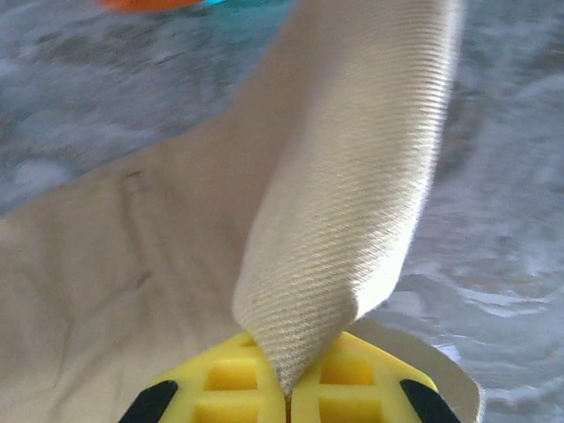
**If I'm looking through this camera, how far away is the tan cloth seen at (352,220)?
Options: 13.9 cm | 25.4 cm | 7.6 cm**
7.6 cm

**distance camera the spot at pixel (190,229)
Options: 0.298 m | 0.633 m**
0.298 m

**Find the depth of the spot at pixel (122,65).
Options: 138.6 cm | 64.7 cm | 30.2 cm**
30.2 cm

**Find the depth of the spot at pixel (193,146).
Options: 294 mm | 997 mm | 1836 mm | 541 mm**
294 mm

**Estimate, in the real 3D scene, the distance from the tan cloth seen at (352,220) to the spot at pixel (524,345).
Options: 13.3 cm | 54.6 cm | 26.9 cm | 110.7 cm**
26.9 cm

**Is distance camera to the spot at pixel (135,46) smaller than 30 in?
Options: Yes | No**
Yes

